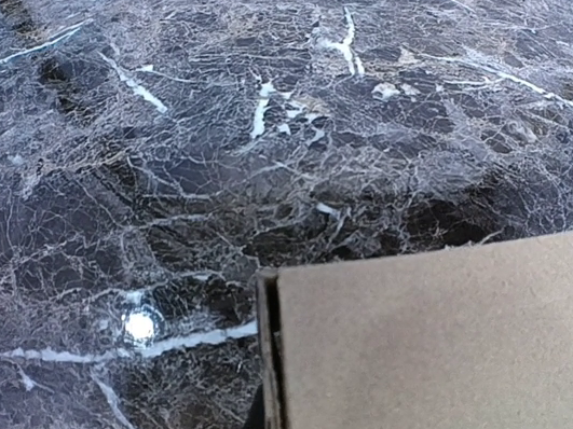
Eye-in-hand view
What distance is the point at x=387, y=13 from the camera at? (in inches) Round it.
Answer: 9 in.
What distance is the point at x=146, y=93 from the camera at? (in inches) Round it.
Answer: 8 in.
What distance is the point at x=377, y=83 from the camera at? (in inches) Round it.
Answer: 8 in.
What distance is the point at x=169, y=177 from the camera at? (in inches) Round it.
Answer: 7 in.
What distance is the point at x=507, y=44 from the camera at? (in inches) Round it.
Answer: 9 in.
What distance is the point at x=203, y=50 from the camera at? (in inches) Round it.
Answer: 8 in.
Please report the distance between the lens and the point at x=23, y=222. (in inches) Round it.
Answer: 6 in.
